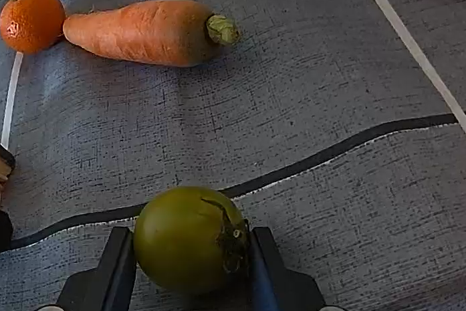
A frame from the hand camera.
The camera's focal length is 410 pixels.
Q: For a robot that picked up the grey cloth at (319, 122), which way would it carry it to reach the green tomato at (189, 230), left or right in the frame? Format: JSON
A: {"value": "left"}
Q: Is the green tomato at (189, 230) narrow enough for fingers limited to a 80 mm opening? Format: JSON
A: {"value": true}
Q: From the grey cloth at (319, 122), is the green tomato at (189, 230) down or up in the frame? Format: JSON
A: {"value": "down"}
